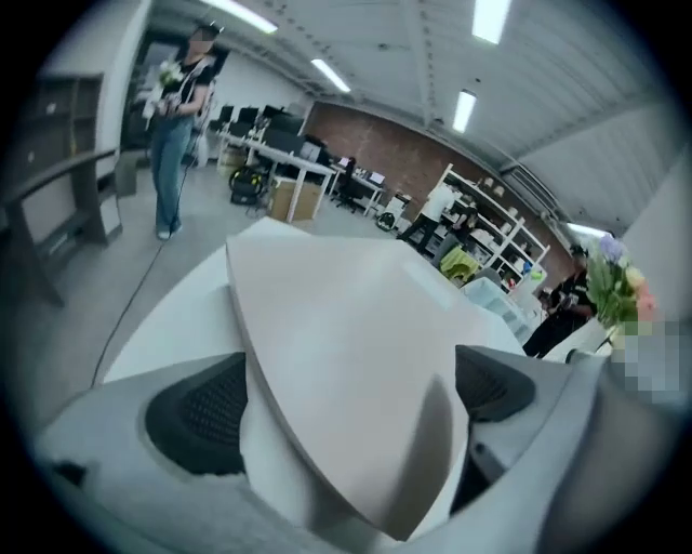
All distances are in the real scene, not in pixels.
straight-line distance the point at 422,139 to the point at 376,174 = 1.5 m.
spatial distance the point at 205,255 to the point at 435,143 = 4.7 m.
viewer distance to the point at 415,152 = 3.2 m.
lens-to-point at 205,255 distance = 1.0 m.
